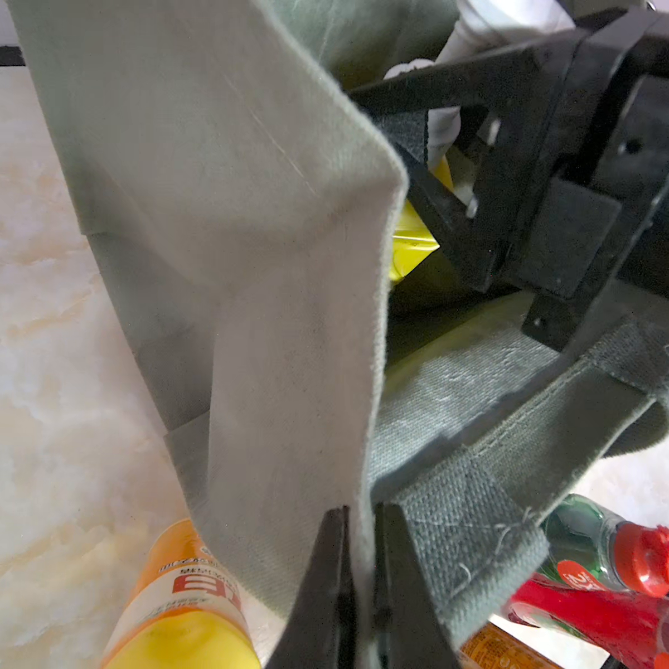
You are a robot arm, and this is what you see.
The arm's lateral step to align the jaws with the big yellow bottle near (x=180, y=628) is 5.6 centimeters to the left.
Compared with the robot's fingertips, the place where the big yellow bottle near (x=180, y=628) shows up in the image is lower.
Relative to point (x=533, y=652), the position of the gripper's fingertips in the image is higher.
